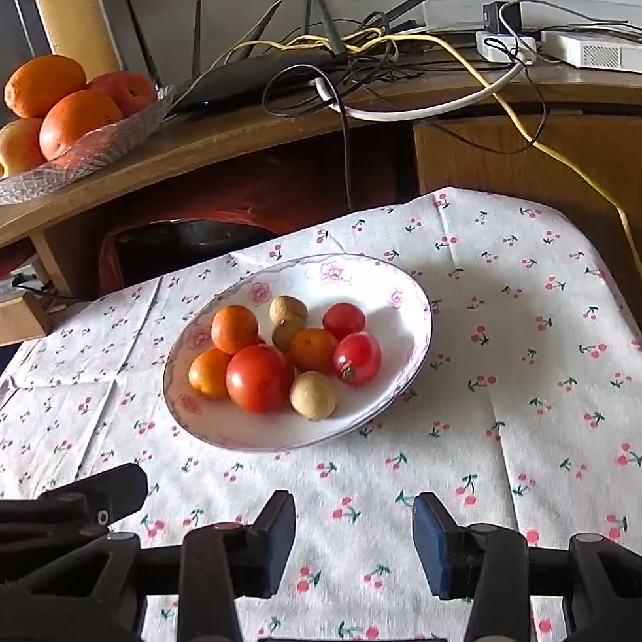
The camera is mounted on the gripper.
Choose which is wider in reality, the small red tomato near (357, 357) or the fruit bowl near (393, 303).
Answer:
the fruit bowl
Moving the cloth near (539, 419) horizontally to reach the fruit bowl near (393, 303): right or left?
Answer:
left
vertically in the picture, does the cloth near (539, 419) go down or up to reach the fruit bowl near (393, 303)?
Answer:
up
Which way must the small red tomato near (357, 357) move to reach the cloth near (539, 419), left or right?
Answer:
right
